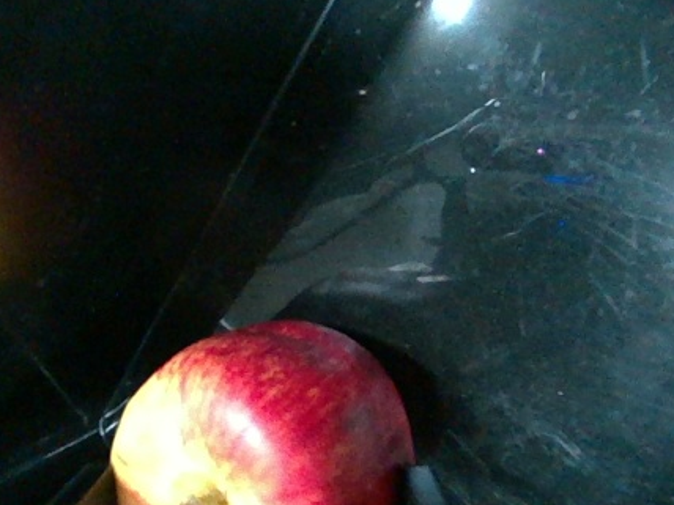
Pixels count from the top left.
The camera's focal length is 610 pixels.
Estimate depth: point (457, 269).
166 mm.
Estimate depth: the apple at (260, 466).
127 mm.
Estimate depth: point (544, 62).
151 mm.
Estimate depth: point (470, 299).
166 mm.
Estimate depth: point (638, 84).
145 mm.
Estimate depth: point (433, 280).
169 mm.
